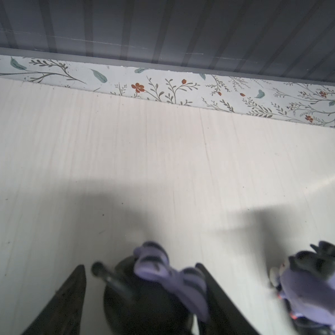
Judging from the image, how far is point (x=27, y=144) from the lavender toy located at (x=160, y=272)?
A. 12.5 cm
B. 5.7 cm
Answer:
A
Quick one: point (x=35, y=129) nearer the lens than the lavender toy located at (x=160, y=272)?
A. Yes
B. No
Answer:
B
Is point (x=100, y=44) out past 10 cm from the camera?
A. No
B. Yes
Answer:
B
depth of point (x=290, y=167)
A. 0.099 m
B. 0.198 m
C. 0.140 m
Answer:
B
